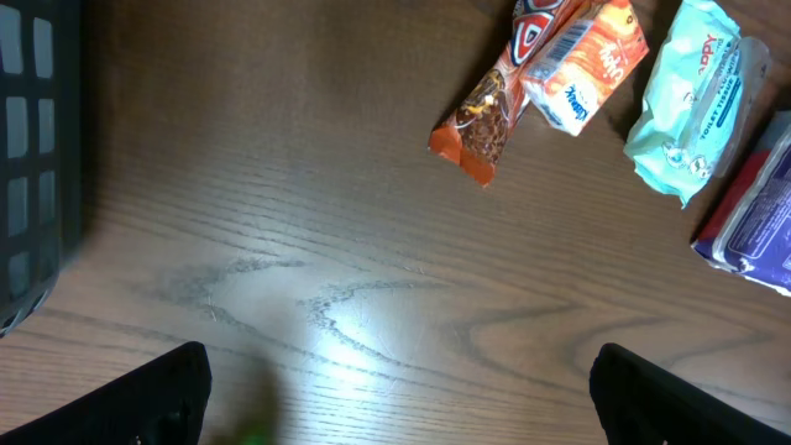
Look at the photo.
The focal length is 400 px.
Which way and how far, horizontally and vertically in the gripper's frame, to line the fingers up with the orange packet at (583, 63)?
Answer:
right 0.109 meters / up 0.053 meters
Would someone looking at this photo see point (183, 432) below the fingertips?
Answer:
yes
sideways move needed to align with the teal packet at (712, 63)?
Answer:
right 0.200 meters
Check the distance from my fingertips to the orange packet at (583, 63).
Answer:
0.218 meters
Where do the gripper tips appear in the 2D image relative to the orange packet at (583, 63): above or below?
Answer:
below
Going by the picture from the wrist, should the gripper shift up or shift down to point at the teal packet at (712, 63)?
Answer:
up
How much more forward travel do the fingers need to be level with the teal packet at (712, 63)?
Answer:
0.201 meters
